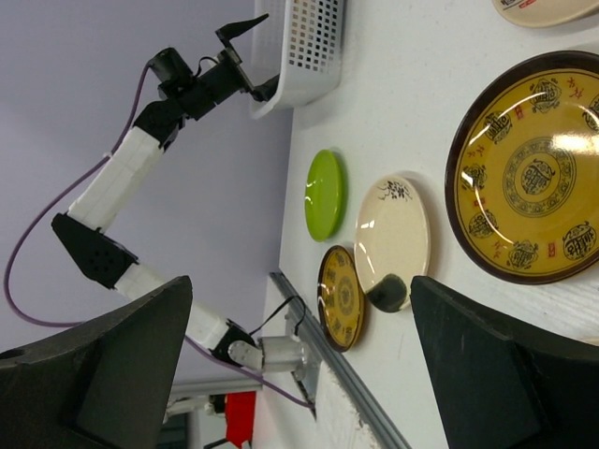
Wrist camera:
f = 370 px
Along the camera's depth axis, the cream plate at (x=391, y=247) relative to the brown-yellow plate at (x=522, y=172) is farther.
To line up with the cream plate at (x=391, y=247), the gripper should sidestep right.
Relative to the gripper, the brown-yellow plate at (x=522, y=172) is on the right.
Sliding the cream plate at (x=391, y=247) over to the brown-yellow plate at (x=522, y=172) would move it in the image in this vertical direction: up.
